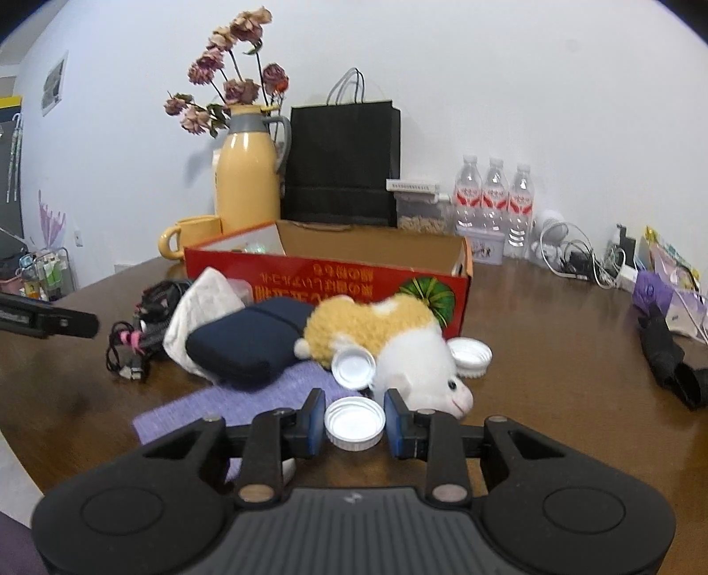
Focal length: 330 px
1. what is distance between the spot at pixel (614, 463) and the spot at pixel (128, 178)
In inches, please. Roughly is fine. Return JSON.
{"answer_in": 59}
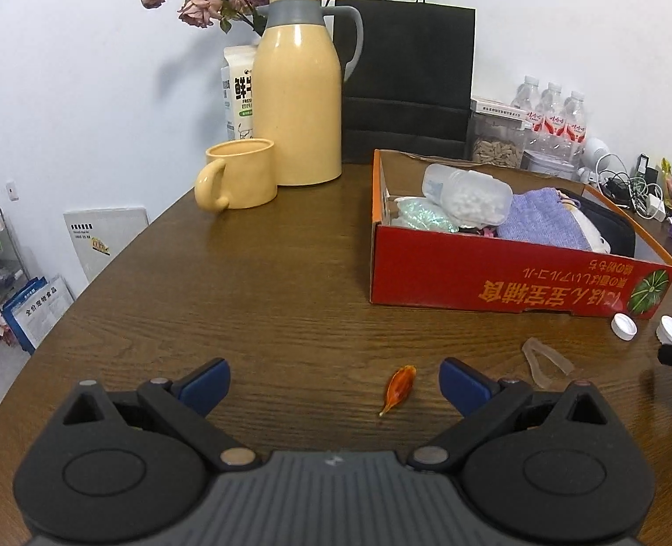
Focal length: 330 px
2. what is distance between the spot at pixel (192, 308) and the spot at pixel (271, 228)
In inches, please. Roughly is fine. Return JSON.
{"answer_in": 6}
